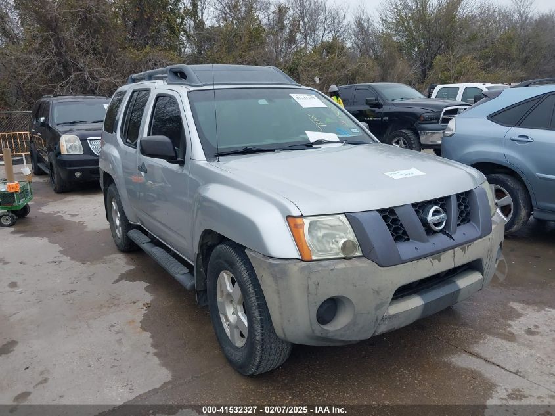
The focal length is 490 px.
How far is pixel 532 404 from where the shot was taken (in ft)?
8.88

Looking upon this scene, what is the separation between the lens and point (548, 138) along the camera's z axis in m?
4.99

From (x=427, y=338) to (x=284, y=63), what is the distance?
2270cm

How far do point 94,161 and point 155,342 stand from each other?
6406 mm

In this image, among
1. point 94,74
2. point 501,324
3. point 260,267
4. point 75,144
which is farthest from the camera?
point 94,74

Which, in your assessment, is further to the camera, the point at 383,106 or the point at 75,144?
the point at 383,106

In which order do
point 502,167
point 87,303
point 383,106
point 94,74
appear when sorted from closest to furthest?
point 87,303, point 502,167, point 383,106, point 94,74

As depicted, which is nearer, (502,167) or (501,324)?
(501,324)

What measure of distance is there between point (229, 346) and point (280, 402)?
1.67ft

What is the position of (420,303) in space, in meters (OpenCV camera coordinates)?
(0.81, 0.54, 2.74)

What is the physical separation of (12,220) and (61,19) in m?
11.7

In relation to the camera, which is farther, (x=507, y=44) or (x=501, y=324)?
(x=507, y=44)

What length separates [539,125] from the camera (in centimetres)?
517

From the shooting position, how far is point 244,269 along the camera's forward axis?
276cm

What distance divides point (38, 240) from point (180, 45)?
56.3 feet

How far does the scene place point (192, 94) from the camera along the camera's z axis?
3.84 m

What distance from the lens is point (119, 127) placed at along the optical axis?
5.24 meters

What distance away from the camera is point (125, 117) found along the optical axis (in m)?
5.17

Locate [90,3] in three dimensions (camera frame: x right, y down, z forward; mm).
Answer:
(-6434, -7045, 16781)

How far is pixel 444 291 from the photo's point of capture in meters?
2.85

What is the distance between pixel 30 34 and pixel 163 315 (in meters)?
15.7

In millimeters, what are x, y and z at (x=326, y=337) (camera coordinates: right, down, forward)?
(259, 691, 2598)

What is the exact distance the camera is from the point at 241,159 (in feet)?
11.0
